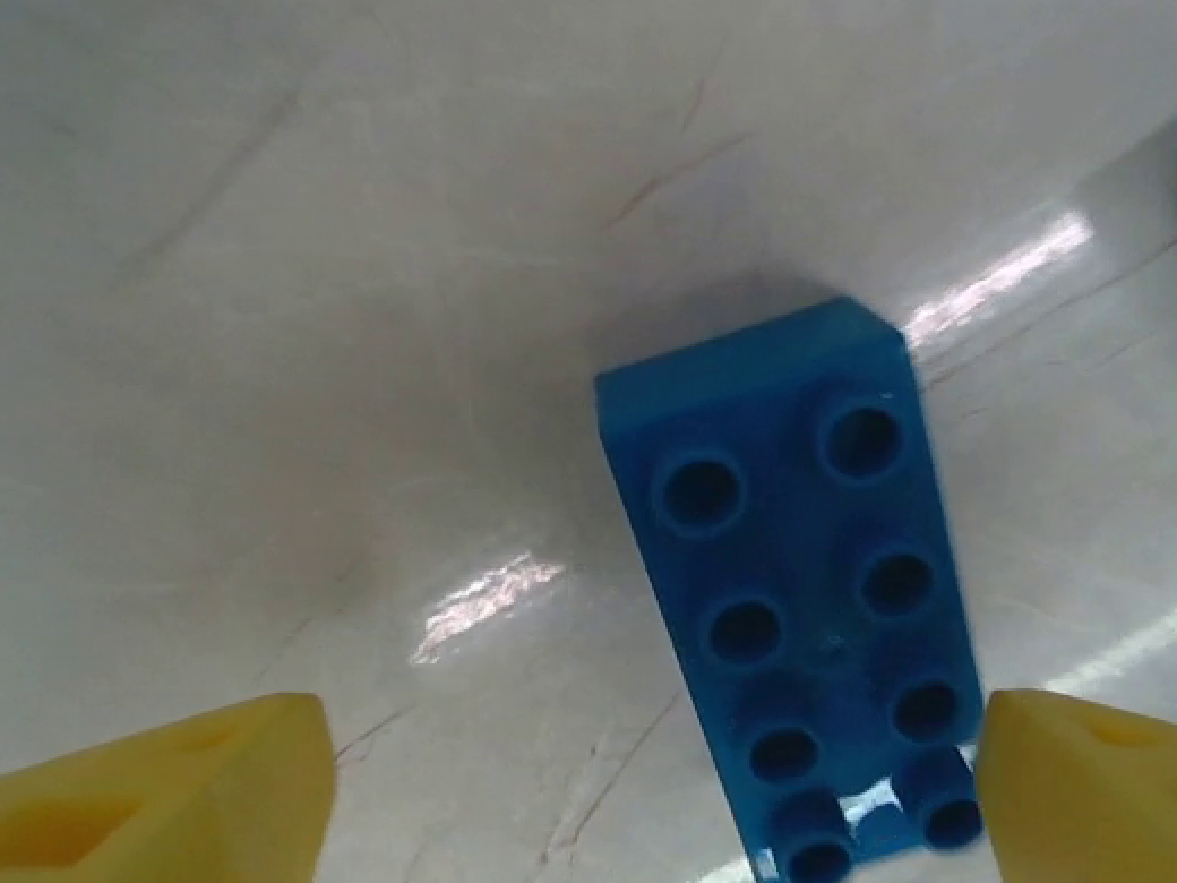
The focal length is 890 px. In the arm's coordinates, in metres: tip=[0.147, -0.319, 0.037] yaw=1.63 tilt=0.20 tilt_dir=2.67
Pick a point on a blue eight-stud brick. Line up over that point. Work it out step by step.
Blue eight-stud brick: at (806, 583)
Going straight down, the gripper lands at: (633, 629)
Offset right in the image ~ 0.016 m
Offset up in the image ~ 0.017 m
Image right, in the arm's axes = (cos(yaw), sin(yaw)) = (cos(1.63), sin(1.63)) = (-0.059, 0.998)
Image up, in the arm's axes = (-sin(yaw), cos(yaw)) = (-0.998, -0.059)
Move = offset right * image right + offset up * image up = 0.016 * (-0.059, 0.998) + 0.017 * (-0.998, -0.059) = (-0.018, 0.015) m
Goal = tip + move = (0.147, -0.319) + (-0.018, 0.015) = (0.129, -0.304) m
Length of the move = sqrt((-0.018)**2 + 0.015**2) = 0.023 m
Lined up already (within 0.02 m)? 0.023 >= 0.02, so no
